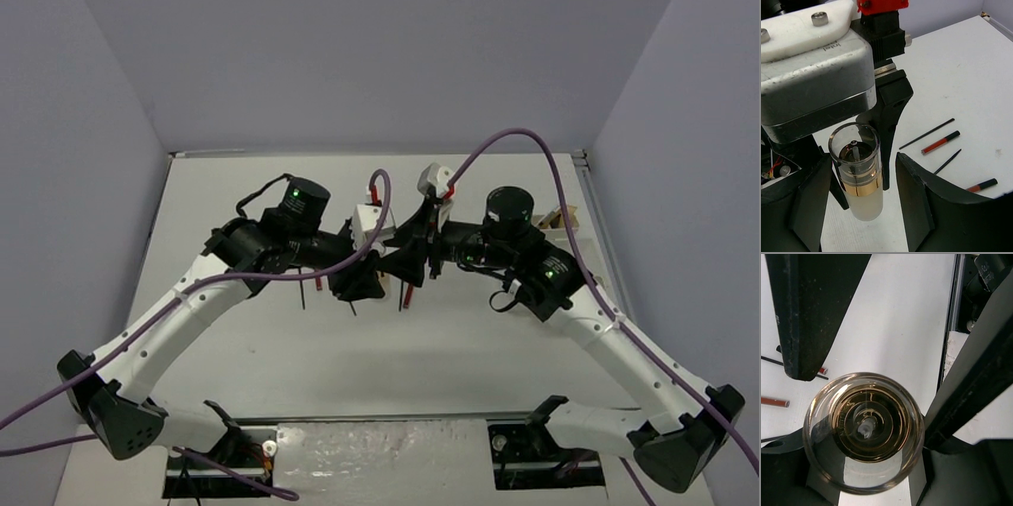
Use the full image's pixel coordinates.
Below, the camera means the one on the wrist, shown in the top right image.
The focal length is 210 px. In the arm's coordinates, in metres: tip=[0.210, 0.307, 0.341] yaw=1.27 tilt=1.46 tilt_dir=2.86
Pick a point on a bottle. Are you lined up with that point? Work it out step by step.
Bottle: pixel (860, 184)
Where the gripper would land, going straight down: (862, 156)
Error right in the image ≈ -0.003 m
Error up in the image ≈ -0.017 m
Image right, in the arm's axes = (cos(yaw), sin(yaw)) = (cos(1.27), sin(1.27)) = (0.296, 0.955)
Image up, in the arm's axes = (-sin(yaw), cos(yaw)) = (-0.955, 0.296)
Move = error right · image right + error up · image up = -0.003 · (0.296, 0.955) + (-0.017) · (-0.955, 0.296) = (0.015, -0.008) m
Target = tip + move = (0.210, 0.307) + (0.015, -0.008) = (0.225, 0.299) m
Distance to move = √(0.015² + (-0.008)²) = 0.017 m
Lined up (within 0.02 m)? 0.017 < 0.02, so yes
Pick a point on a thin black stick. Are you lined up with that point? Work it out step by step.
Thin black stick: pixel (927, 133)
Where the gripper would land, going straight down: (862, 156)
Error right in the image ≈ 0.102 m
Error up in the image ≈ 0.217 m
Image right, in the arm's axes = (cos(yaw), sin(yaw)) = (cos(1.27), sin(1.27)) = (0.296, 0.955)
Image up, in the arm's axes = (-sin(yaw), cos(yaw)) = (-0.955, 0.296)
Move = error right · image right + error up · image up = 0.102 · (0.296, 0.955) + 0.217 · (-0.955, 0.296) = (-0.177, 0.162) m
Target = tip + move = (0.210, 0.307) + (-0.177, 0.162) = (0.033, 0.469) m
Distance to move = √((-0.177)² + 0.162²) = 0.240 m
Lined up (within 0.02 m)? 0.240 ≥ 0.02, so no
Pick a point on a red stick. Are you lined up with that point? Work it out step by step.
Red stick: pixel (982, 185)
Where the gripper would land, going straight down: (862, 156)
Error right in the image ≈ 0.190 m
Error up in the image ≈ 0.078 m (measured in the arm's xy plane; from this camera angle, the point appears below the landing spot)
Image right, in the arm's axes = (cos(yaw), sin(yaw)) = (cos(1.27), sin(1.27)) = (0.296, 0.955)
Image up, in the arm's axes = (-sin(yaw), cos(yaw)) = (-0.955, 0.296)
Move = error right · image right + error up · image up = 0.190 · (0.296, 0.955) + 0.078 · (-0.955, 0.296) = (-0.018, 0.205) m
Target = tip + move = (0.210, 0.307) + (-0.018, 0.205) = (0.192, 0.512) m
Distance to move = √((-0.018)² + 0.205²) = 0.206 m
Lined up (within 0.02 m)? 0.206 ≥ 0.02, so no
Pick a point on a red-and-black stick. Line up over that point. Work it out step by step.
Red-and-black stick: pixel (940, 142)
Where the gripper would land, going straight down: (862, 156)
Error right in the image ≈ 0.128 m
Error up in the image ≈ 0.185 m
Image right, in the arm's axes = (cos(yaw), sin(yaw)) = (cos(1.27), sin(1.27)) = (0.296, 0.955)
Image up, in the arm's axes = (-sin(yaw), cos(yaw)) = (-0.955, 0.296)
Move = error right · image right + error up · image up = 0.128 · (0.296, 0.955) + 0.185 · (-0.955, 0.296) = (-0.139, 0.177) m
Target = tip + move = (0.210, 0.307) + (-0.139, 0.177) = (0.071, 0.484) m
Distance to move = √((-0.139)² + 0.177²) = 0.225 m
Lined up before the move (within 0.02 m)? 0.225 ≥ 0.02, so no
